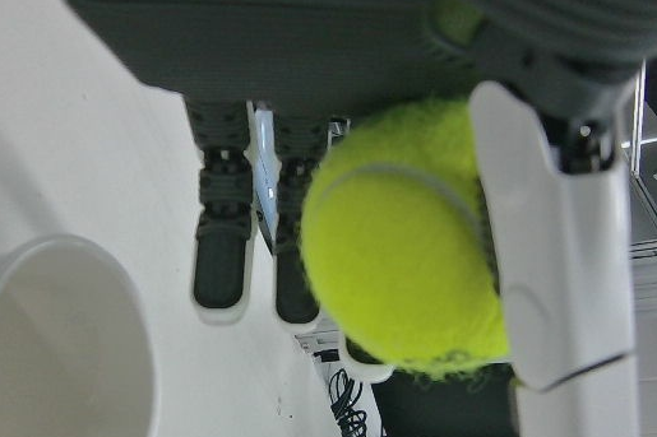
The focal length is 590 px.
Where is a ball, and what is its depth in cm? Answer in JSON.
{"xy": [392, 231], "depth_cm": 10.4}
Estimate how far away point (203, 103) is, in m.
0.153
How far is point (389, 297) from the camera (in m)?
0.108
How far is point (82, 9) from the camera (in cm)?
8.2
